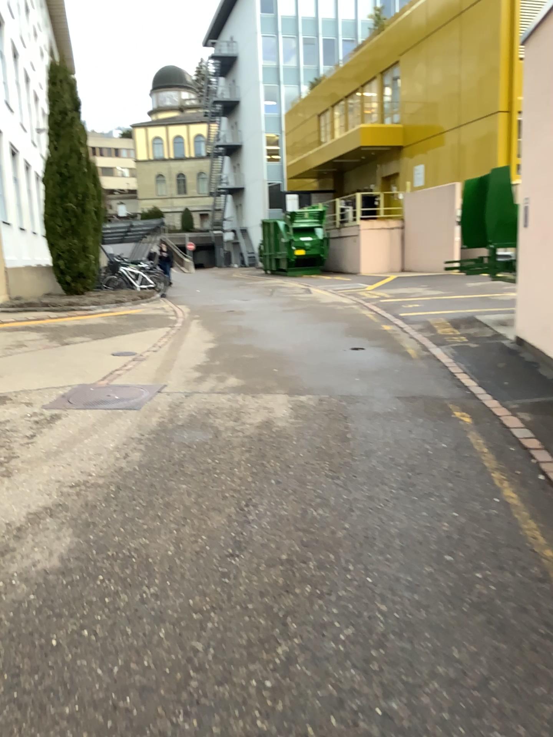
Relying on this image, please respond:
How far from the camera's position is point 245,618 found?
2248mm

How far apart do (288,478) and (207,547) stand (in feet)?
2.88

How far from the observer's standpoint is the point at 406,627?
220 centimetres

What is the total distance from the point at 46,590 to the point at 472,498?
2.14 m

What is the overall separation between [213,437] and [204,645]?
2.15m

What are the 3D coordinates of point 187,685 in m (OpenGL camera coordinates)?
(-0.28, -1.03, -1.92)

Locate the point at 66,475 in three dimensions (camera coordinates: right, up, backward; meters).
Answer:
(-1.24, -0.68, -3.59)

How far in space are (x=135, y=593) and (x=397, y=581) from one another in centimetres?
106

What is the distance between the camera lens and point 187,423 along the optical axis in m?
4.50

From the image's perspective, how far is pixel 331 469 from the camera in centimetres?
365

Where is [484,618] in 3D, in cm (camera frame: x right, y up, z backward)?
(77, -96, -225)

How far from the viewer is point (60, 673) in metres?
1.98

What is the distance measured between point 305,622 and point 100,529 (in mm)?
1188

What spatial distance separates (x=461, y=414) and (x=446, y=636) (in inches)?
104

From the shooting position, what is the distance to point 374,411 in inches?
186

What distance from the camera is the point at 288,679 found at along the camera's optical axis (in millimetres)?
1949

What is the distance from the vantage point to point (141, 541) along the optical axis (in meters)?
2.81

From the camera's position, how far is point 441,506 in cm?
314
